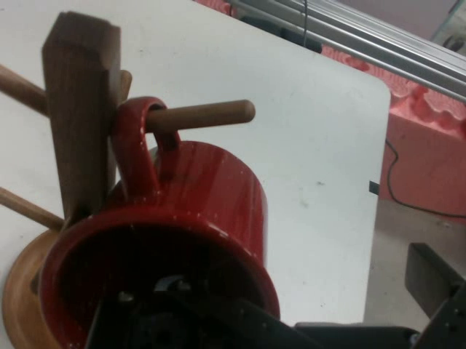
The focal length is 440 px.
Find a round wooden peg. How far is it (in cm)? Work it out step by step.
Location: (212, 115)
Opposite edges: (145, 122), (254, 110)
Span in the image = sqrt((254 - 145)^2 + (122 - 110)^2) = 110 px
Real span ≈ 4.6 cm
Distance from the camera = focal length * real span / span in the image = 440 * 4.6 / 110 = 18.4 cm
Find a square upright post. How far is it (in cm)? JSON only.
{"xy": [76, 109], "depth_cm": 16.7}
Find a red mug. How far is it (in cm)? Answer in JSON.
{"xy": [212, 197], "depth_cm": 18.6}
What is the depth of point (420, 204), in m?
1.324
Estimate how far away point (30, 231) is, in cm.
43.3
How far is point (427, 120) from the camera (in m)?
1.080
